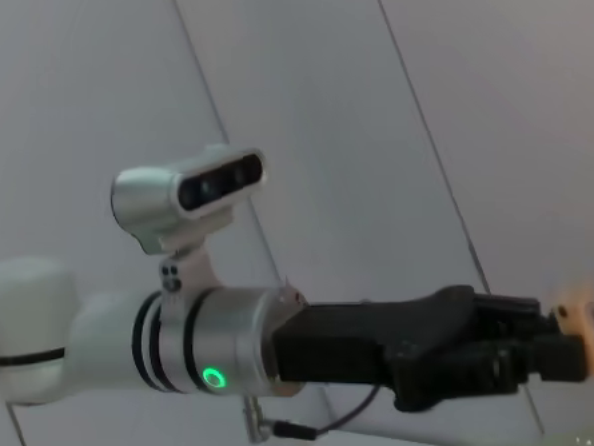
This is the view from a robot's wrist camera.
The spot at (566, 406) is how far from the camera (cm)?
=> 69.8
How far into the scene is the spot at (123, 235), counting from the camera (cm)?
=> 98.5
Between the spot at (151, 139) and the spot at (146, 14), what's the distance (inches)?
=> 6.5
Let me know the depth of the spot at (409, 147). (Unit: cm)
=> 75.0
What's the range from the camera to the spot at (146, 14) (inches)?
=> 40.8
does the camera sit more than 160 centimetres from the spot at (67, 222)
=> No
